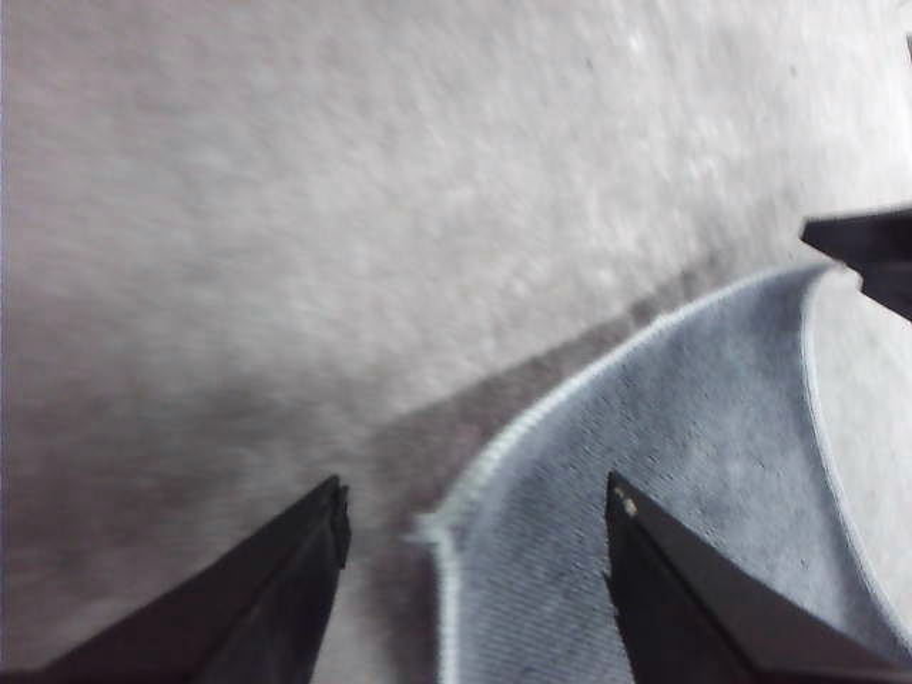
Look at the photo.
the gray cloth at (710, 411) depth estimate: 25.3 cm
